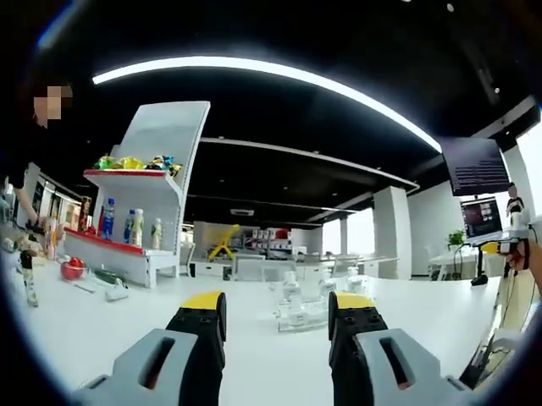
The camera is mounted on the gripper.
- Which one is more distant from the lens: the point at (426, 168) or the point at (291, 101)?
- The point at (426, 168)
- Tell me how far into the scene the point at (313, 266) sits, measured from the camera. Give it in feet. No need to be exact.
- 9 feet
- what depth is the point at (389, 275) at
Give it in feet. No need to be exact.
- 11 feet
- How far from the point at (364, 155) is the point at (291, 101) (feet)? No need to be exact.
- 6 feet
